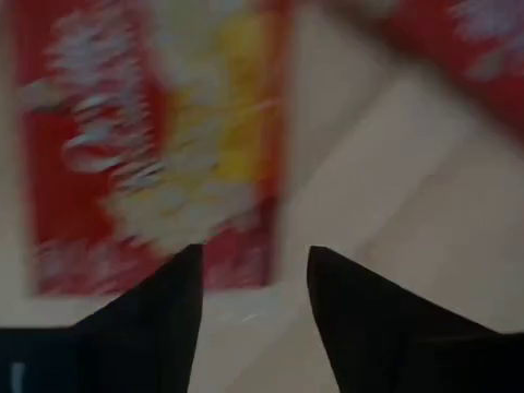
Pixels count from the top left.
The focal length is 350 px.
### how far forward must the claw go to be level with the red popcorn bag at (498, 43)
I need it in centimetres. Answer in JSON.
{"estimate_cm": 6.7}

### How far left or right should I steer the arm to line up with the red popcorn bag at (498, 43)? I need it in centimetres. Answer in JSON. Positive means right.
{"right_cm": 10.5}

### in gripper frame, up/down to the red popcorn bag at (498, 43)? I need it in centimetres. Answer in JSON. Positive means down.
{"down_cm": -6.7}

